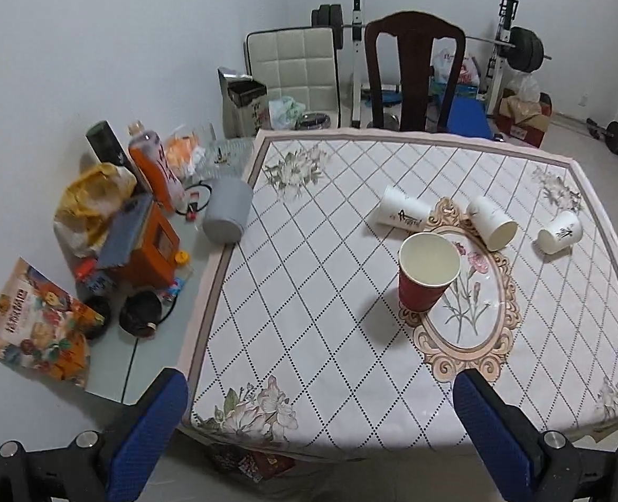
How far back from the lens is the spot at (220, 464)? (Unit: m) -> 0.605 metres.
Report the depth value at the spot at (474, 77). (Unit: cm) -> 178.0 centimetres.
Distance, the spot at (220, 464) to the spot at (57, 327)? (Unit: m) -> 0.466 metres.
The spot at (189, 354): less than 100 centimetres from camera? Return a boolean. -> True
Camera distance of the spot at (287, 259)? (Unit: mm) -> 578 millimetres.
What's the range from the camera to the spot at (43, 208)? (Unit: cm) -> 44.4 centimetres.
